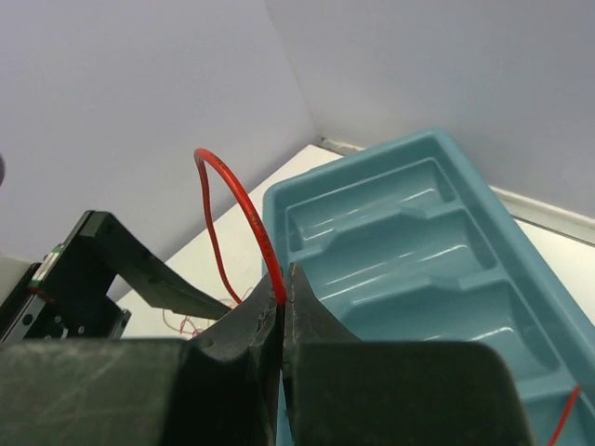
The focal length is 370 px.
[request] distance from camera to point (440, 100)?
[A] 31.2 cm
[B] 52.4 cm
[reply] B
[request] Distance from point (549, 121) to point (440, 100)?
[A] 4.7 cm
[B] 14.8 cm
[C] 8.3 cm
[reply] B
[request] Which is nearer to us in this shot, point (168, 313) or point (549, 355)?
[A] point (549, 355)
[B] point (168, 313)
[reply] A
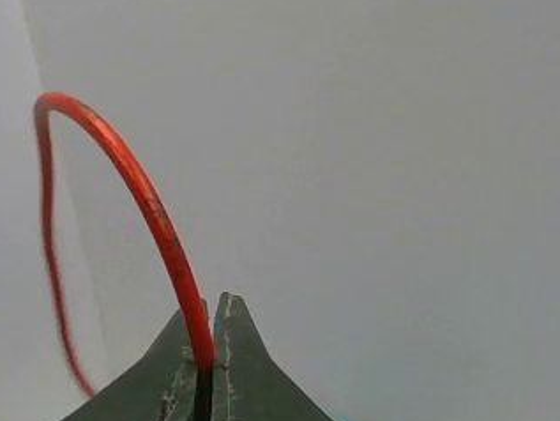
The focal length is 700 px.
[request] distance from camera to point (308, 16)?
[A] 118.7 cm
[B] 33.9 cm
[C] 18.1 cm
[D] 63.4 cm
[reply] D
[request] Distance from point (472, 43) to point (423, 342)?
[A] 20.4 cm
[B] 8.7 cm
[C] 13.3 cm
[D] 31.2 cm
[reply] D
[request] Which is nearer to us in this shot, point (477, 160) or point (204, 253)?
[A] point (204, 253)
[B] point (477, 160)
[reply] B
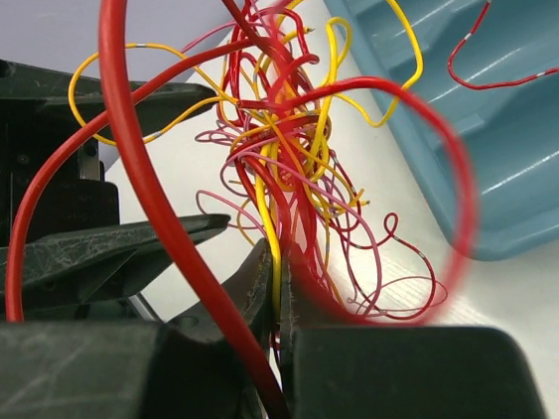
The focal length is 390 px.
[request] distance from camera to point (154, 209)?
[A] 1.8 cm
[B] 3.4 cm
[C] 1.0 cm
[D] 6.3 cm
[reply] D
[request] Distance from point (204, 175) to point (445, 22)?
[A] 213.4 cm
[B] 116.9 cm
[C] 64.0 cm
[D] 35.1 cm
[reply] D
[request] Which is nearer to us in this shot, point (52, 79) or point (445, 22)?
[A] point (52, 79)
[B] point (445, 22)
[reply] A
